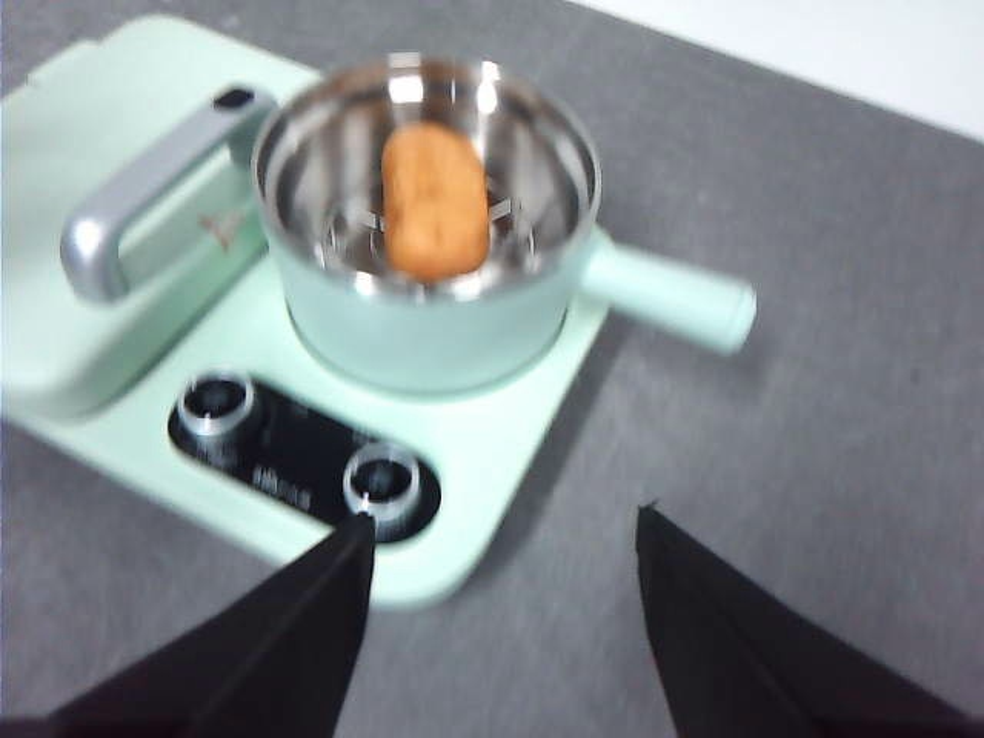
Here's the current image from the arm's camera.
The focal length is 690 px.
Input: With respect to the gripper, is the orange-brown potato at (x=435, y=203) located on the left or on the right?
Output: left
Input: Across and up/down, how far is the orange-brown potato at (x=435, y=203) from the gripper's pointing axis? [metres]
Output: left: 0.032 m, then up: 0.027 m
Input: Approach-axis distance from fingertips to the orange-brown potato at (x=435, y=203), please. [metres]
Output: approx. 0.222 m
